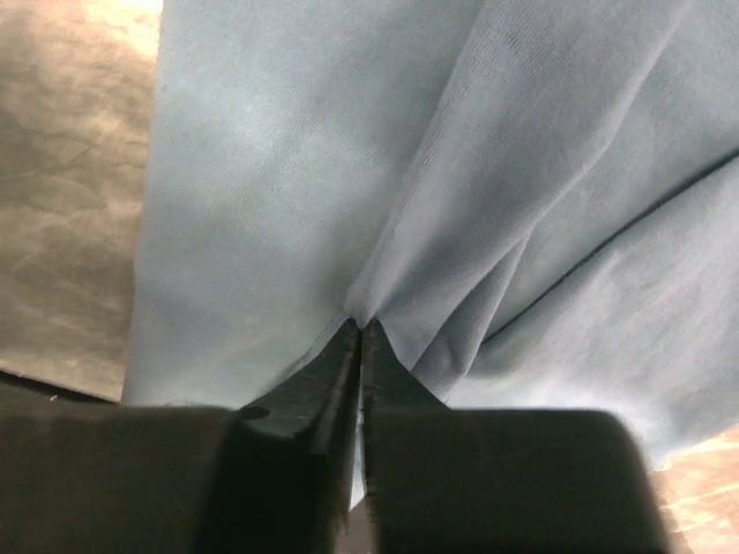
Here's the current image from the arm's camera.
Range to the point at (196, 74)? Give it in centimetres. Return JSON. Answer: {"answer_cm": 10.5}
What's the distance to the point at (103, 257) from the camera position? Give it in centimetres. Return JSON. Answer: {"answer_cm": 13.8}
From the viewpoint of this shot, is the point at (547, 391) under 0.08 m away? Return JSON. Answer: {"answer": false}
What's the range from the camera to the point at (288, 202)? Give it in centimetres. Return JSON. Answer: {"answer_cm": 12.6}
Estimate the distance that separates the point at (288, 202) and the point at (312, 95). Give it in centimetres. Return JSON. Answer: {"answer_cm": 3.0}
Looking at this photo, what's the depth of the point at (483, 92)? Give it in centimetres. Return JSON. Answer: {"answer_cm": 10.4}
